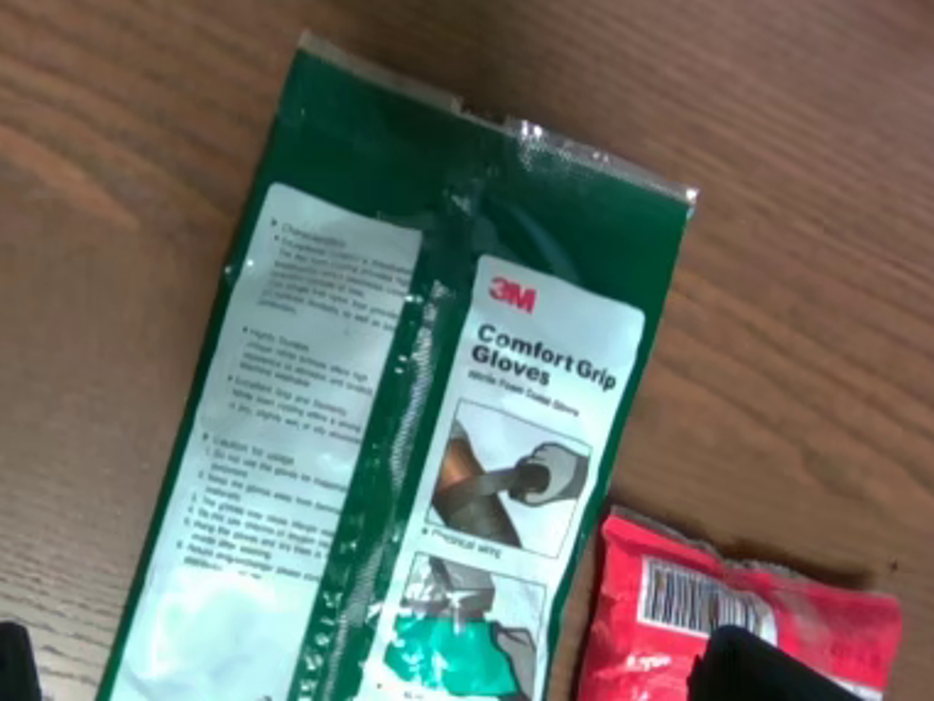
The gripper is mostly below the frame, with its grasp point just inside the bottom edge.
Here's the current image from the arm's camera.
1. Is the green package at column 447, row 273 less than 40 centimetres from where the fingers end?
yes
